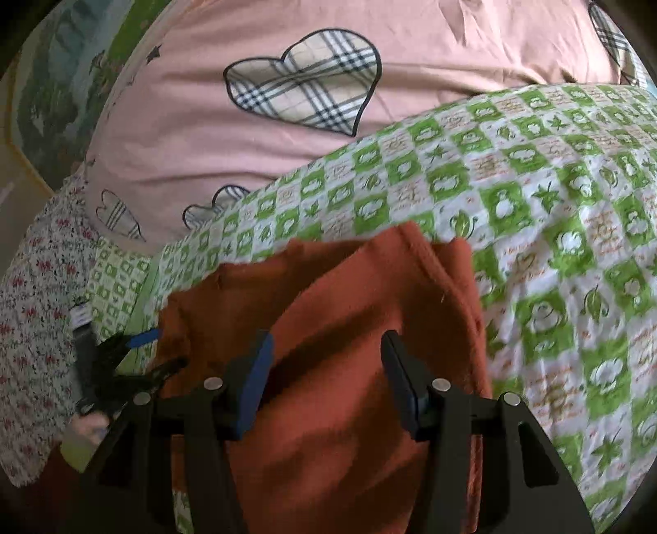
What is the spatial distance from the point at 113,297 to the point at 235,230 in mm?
523

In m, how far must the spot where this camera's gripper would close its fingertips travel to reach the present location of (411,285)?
0.07

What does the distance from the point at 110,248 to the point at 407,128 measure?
2.697 ft

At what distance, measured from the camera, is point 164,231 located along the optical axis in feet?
1.63

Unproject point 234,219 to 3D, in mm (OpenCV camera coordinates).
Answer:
(-146, -83, 379)

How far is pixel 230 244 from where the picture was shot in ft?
1.19

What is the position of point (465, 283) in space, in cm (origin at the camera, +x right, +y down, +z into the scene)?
(8.6, 0.8, 13.9)

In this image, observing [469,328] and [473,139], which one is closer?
[469,328]

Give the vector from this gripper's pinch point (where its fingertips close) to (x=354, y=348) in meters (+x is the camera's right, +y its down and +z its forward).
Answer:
(0.017, 0.013, 0.024)

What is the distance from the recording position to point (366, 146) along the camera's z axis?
28.3 centimetres

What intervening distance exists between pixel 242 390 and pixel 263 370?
2.2 cm

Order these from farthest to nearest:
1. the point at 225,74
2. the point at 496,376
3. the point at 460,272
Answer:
the point at 225,74, the point at 460,272, the point at 496,376

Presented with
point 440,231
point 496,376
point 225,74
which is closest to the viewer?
point 496,376

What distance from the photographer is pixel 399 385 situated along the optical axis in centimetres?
8.3

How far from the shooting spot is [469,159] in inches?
7.25

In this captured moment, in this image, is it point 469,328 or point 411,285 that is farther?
point 411,285

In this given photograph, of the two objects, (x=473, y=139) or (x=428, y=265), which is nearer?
(x=428, y=265)

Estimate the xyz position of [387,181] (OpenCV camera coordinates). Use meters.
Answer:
(0.061, -0.090, 0.236)

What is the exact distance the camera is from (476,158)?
7.10 inches

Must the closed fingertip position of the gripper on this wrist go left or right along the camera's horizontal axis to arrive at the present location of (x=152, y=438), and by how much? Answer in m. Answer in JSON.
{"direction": "left", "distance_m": 0.053}

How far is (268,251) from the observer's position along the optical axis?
308 millimetres

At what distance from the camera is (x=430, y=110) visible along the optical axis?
0.25m

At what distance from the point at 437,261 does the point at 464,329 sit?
0.156ft

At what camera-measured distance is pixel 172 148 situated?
1.035ft

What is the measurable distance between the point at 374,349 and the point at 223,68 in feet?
1.17

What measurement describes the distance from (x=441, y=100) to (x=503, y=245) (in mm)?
221

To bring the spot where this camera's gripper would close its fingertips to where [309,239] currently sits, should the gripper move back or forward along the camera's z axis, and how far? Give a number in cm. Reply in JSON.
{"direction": "forward", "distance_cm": 14.1}
